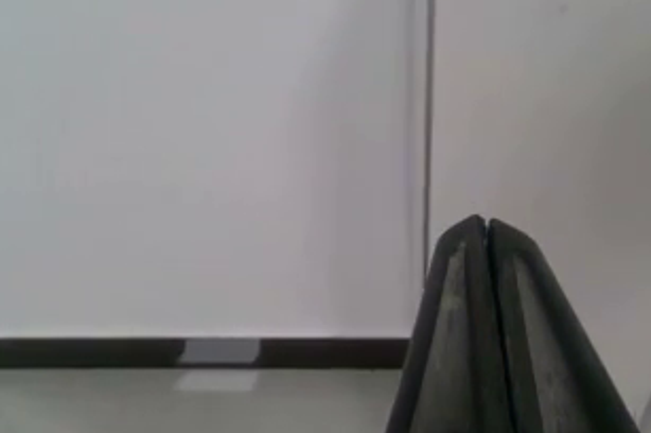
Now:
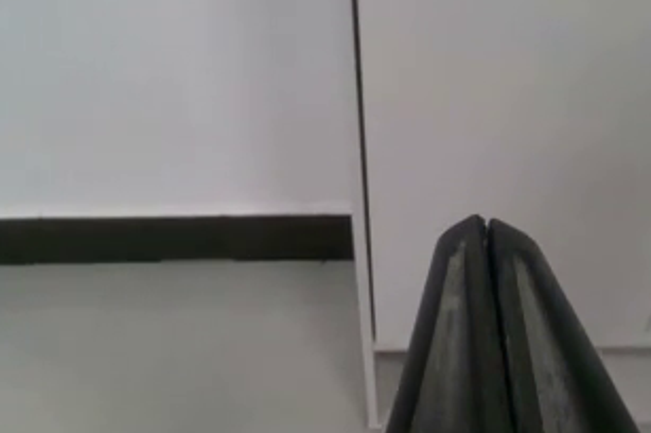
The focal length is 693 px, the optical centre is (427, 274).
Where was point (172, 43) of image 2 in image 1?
[270, 226]
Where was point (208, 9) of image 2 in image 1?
[299, 206]
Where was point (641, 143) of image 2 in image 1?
[617, 363]
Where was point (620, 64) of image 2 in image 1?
[602, 325]
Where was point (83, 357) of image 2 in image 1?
out of view
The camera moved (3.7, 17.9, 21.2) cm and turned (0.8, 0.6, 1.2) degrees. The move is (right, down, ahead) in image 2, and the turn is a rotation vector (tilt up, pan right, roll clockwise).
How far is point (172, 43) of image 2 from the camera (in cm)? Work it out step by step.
Match in image 1: (270, 226)
Lens distortion: small
Without the rotation = (270, 226) rotated by (-0.8, -0.6, -1.2) degrees = (262, 239)
Shift in y = 239 − 43 = 196 px
Pixels from centre = 239 − 274 = -35 px
Depth = (focal length × move down − pixels from centre × move ahead) ÷ shift = (693 × 17.9 − (-35) × 21.2) ÷ 196 = (12404.7 − (-742)) ÷ 196 = 13146.7 ÷ 196 = 67.1 cm
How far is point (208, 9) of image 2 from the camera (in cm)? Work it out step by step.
Match in image 1: (299, 206)
Lens distortion: small
Without the rotation = (299, 206) rotated by (-0.8, -0.6, -1.2) degrees = (290, 218)
Shift in y = 218 − 9 = 209 px
Pixels from centre = 218 − 274 = -56 px
Depth = (focal length × move down − pixels from centre × move ahead) ÷ shift = (693 × 17.9 − (-56) × 21.2) ÷ 209 = (12404.7 − (-1187.2)) ÷ 209 = 13591.9 ÷ 209 = 65.0 cm
